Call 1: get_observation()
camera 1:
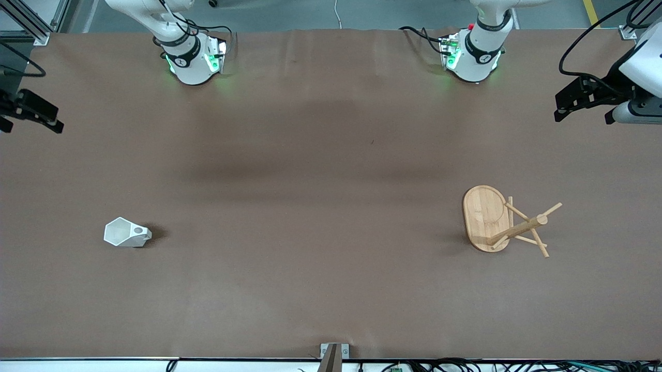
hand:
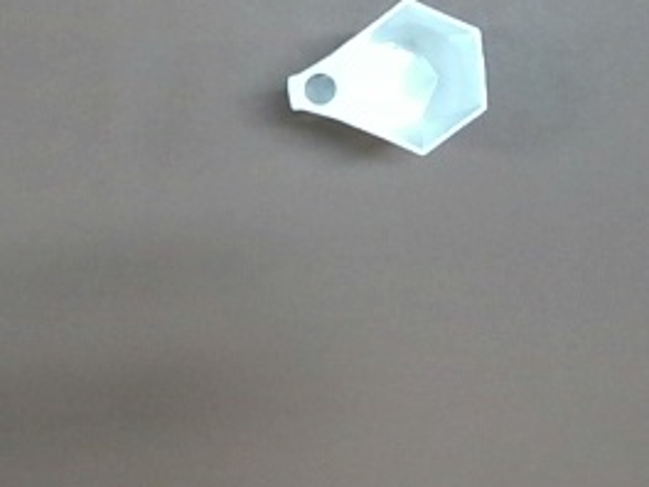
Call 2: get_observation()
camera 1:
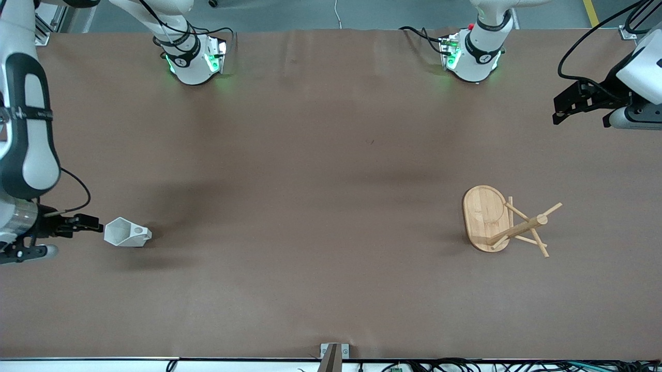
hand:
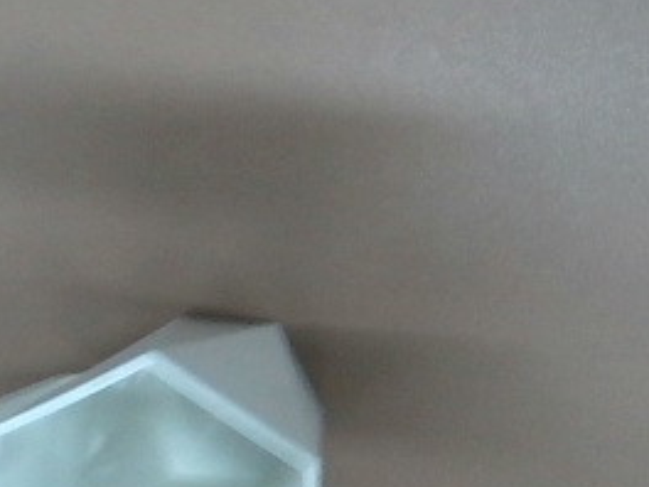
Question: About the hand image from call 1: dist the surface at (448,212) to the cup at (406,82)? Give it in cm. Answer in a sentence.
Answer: The estimated distance from the cup at (406,82) to the surface at (448,212) is 9.6 cm.

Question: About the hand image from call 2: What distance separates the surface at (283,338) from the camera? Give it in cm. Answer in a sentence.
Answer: The photo places the surface at (283,338) at a depth of 30.2 cm.

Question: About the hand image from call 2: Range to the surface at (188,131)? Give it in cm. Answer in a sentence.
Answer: The z-distance from the camera to the surface at (188,131) is 29.7 cm.

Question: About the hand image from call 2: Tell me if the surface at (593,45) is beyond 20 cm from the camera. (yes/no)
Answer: yes

